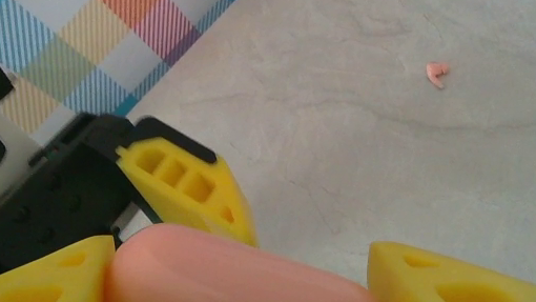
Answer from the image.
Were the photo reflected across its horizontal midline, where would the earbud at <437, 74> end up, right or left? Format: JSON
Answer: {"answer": "right"}
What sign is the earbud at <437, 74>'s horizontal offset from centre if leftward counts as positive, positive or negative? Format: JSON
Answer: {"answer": "negative"}
